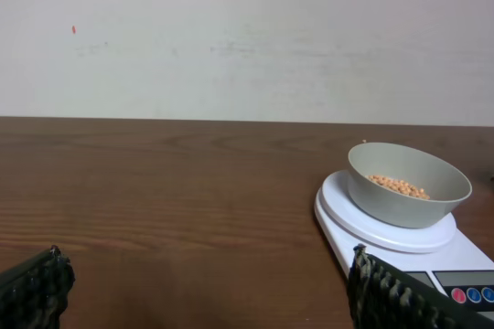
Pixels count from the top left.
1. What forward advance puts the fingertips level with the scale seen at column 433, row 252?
0.157 m
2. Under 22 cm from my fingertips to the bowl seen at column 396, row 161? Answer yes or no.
No
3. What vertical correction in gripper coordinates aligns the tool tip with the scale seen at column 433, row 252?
Down: 0.138 m
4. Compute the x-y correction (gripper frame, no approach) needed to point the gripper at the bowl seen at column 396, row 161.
Right: 0.228 m / down: 0.085 m
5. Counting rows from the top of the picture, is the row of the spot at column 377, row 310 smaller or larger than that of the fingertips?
Larger
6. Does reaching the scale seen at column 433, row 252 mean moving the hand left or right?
Right
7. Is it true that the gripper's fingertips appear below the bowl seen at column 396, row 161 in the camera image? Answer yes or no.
Yes
